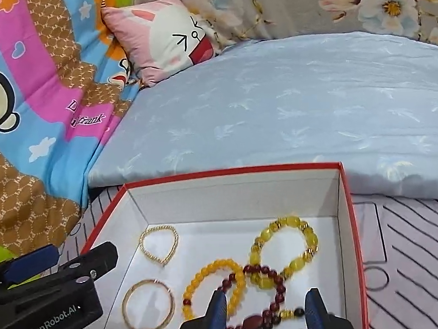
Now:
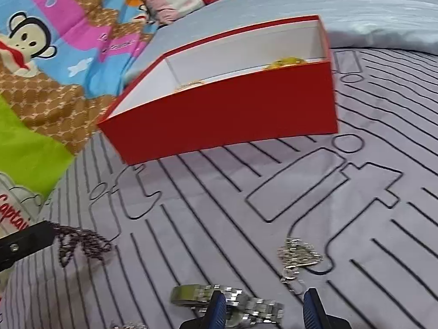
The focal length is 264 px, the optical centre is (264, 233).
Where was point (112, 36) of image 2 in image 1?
[84, 102]
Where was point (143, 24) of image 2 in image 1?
[120, 87]
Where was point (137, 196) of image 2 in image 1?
out of view
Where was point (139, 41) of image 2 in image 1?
[112, 116]
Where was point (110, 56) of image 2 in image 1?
[76, 137]
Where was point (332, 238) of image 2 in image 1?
out of view
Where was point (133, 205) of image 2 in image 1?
out of view
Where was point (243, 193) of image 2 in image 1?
out of view
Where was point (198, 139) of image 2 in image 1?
out of view
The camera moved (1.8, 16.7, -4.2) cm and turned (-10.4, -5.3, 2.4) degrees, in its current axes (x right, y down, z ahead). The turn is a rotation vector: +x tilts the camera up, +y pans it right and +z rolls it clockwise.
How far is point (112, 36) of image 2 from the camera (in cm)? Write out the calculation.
Match in image 1: (84, 102)
Lens distortion: too large to triangulate
Depth ≈ 48.0 cm
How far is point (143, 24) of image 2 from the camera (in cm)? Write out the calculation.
Match in image 1: (120, 87)
Lens distortion: too large to triangulate
Depth ≈ 51.5 cm
